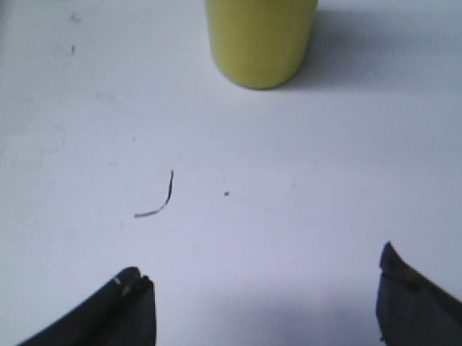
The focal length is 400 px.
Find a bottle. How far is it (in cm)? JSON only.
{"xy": [259, 40], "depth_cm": 21.3}
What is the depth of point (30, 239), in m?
0.234
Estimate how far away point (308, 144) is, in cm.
25.7
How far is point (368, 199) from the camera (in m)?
0.248
